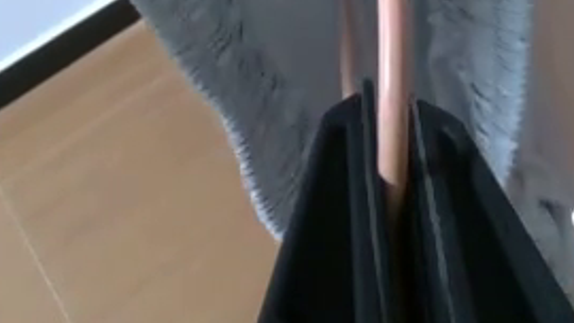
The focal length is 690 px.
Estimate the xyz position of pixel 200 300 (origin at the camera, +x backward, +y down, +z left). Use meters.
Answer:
(-1.297, 0.258, 0.154)

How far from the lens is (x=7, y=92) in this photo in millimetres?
1892

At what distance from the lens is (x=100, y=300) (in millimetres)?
1369

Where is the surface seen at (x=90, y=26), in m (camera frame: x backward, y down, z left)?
(-1.916, -0.367, 0.528)

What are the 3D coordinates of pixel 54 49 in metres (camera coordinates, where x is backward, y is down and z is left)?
(-1.894, -0.299, 0.617)

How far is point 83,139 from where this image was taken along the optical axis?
1.681 m

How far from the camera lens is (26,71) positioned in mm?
1889

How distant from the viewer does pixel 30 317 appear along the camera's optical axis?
139.8cm

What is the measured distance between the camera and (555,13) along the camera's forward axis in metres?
0.798

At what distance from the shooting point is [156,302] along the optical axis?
1.327 meters

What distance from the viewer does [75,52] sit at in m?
1.934

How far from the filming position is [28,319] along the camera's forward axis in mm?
1400
